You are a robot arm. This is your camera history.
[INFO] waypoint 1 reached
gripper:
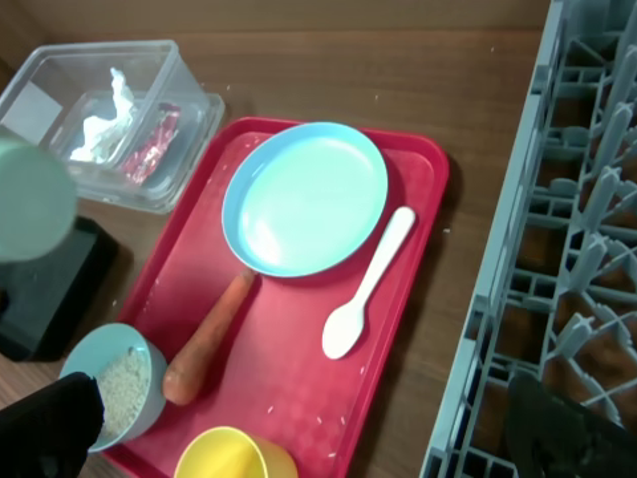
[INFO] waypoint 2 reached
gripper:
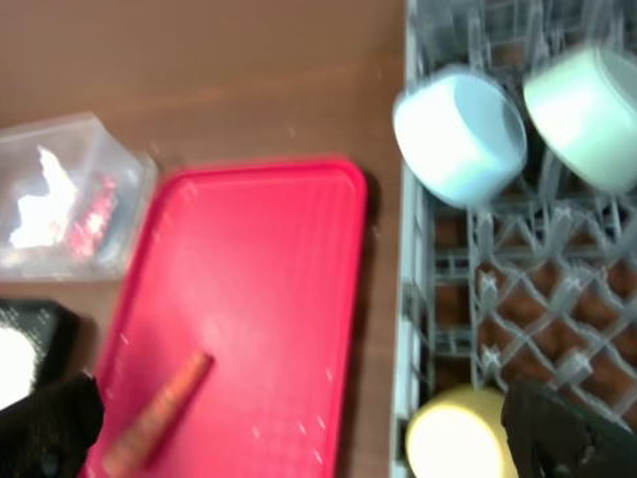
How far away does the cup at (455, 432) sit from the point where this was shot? 10.4in
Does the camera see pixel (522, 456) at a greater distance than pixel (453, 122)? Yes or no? no
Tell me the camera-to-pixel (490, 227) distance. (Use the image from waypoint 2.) 13.9in
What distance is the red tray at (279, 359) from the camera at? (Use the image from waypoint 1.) 15.9in
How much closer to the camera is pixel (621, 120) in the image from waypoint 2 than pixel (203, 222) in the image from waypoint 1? 8.2in
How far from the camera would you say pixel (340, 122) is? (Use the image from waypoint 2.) 21.0in
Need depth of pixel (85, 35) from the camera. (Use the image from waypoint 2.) 22.9in
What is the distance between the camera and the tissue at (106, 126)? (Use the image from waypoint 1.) 22.6in
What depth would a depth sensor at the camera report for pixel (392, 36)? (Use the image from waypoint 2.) 20.3in
